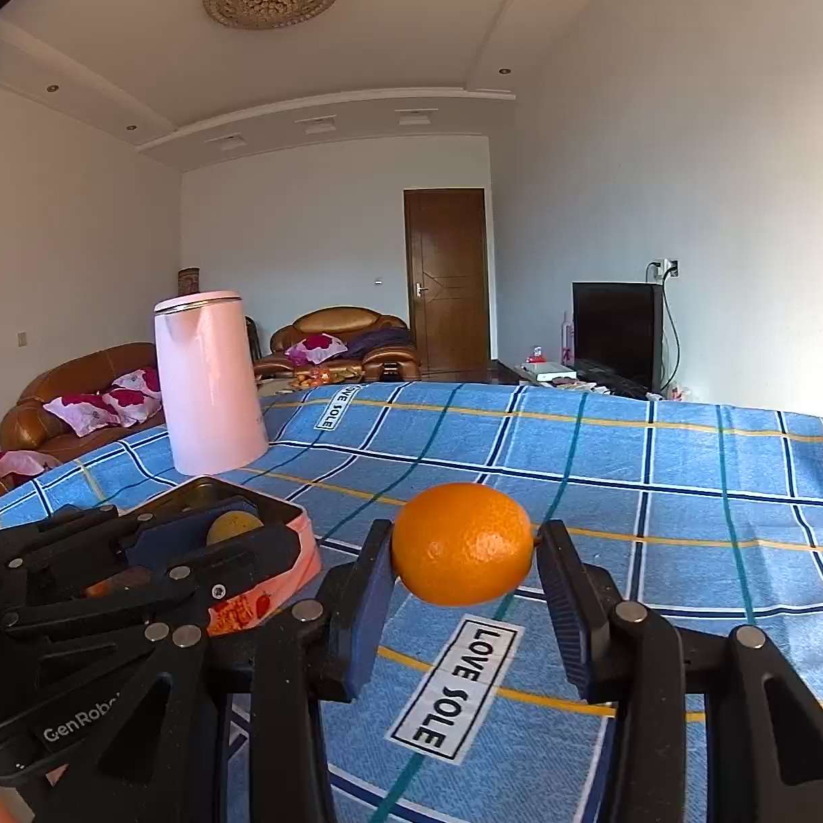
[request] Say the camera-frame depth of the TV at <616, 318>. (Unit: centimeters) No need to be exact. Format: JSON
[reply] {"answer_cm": 174}
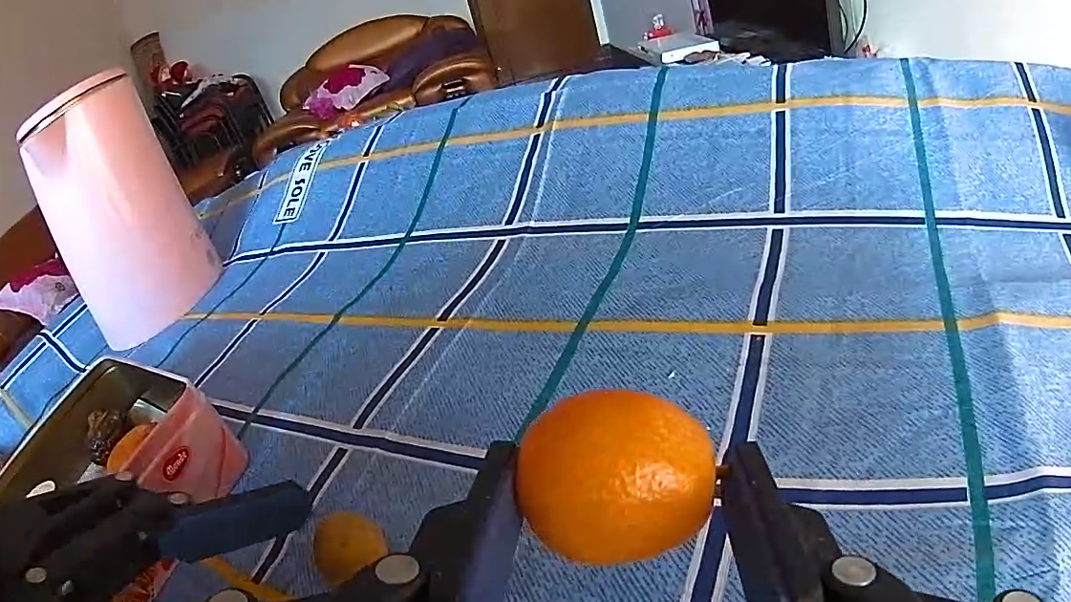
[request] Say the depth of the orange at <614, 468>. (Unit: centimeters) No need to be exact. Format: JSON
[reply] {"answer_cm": 10}
